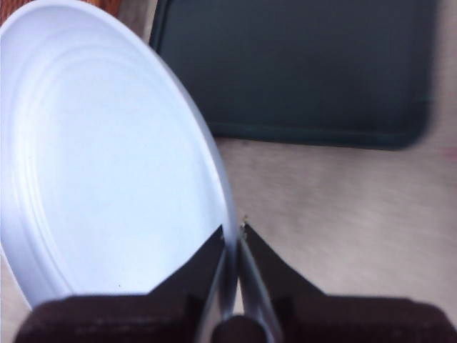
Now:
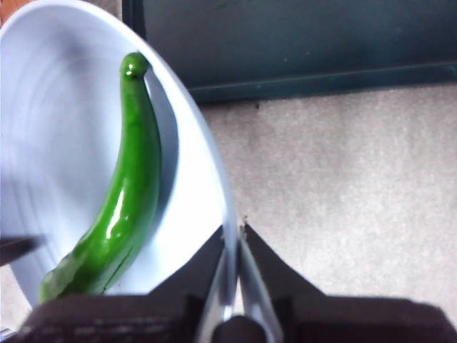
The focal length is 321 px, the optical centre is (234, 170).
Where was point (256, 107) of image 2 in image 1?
[244, 144]
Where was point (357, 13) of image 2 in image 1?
[327, 92]
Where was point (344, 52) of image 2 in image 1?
[315, 116]
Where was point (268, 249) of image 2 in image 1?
on the gripper
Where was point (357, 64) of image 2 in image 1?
[323, 125]
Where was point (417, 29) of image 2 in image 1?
[365, 109]
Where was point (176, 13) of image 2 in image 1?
[193, 65]
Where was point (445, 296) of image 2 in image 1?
hidden
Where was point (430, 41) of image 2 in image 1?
[373, 118]
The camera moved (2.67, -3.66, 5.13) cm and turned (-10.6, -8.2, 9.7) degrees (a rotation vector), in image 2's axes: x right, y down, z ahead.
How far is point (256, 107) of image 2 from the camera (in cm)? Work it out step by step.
Match in image 1: (244, 144)
Lens distortion: small
Without the rotation = (244, 144) rotated by (10.6, 8.2, -9.7) degrees = (282, 77)
Shift in y = 77 - 107 = -30 px
Pixels from centre = 77 - 170 = -93 px
Depth = (focal length * move down - pixels from centre * move ahead) / shift = (321 * (-3.66) - (-93) * 5.13) / (-30) = (-1174.86 - (-477.09)) / (-30) = -697.77 / (-30) = 23.3 cm
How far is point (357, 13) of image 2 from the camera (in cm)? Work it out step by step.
Match in image 1: (327, 92)
Lens distortion: small
Without the rotation = (327, 92) rotated by (10.6, 8.2, -9.7) degrees = (366, -2)
Shift in y = -2 - 13 = -15 px
Pixels from centre = -2 - 170 = -172 px
Depth = (focal length * move down - pixels from centre * move ahead) / shift = (321 * (-3.66) - (-172) * 5.13) / (-15) = (-1174.86 - (-882.36)) / (-15) = -292.5 / (-15) = 19.5 cm
